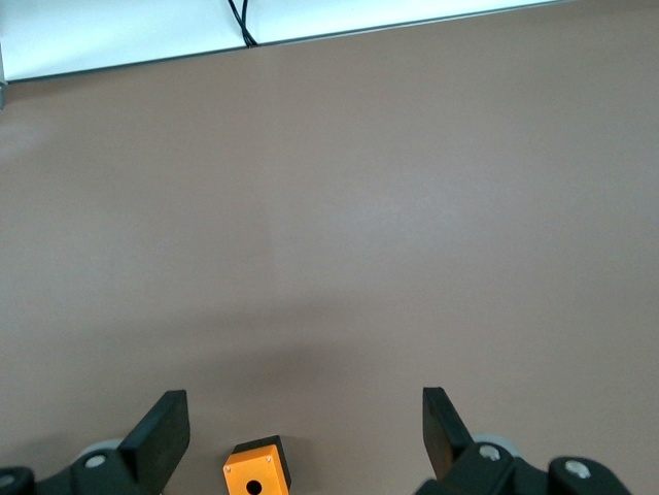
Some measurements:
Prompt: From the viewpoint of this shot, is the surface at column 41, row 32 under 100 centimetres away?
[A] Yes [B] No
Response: [A] Yes

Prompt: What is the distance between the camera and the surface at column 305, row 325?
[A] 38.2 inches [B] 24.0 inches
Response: [B] 24.0 inches

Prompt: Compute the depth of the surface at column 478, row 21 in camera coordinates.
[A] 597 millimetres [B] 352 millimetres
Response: [A] 597 millimetres

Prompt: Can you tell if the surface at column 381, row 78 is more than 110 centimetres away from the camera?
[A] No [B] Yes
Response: [A] No

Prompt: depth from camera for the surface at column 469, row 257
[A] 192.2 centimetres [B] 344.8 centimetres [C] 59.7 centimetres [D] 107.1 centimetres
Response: [C] 59.7 centimetres

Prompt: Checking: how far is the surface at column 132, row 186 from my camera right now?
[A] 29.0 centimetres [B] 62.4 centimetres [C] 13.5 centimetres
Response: [B] 62.4 centimetres

